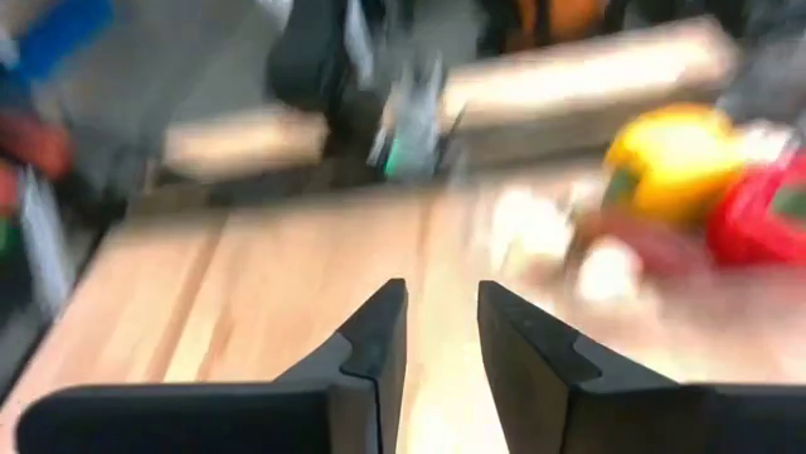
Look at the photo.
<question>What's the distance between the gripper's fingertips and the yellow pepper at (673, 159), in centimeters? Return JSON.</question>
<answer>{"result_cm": 25.2}</answer>
